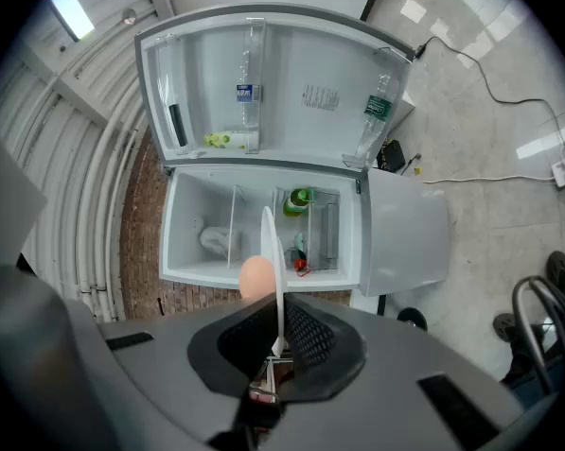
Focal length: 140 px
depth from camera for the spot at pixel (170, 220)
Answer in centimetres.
49.8cm
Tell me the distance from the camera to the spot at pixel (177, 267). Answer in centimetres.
53.0cm
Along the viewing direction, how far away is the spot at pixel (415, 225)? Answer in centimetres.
49.6cm
